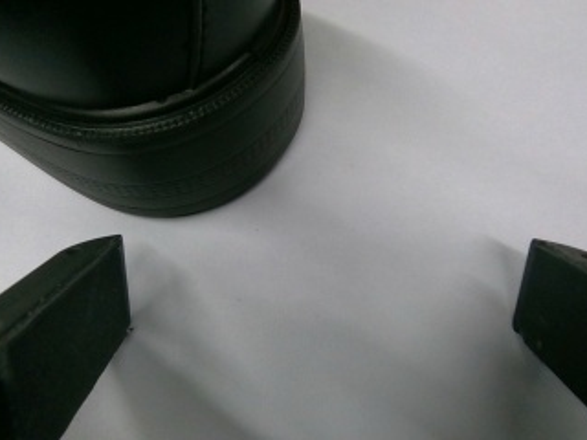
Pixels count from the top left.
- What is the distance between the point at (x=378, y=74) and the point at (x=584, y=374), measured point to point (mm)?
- 121 millimetres
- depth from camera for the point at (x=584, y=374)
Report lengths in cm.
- 8 centimetres
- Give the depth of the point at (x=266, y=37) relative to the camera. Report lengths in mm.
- 103 millimetres
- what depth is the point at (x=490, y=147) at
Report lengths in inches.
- 6 inches
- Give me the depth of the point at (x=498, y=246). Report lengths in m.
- 0.14 metres
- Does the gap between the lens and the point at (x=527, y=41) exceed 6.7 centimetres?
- yes
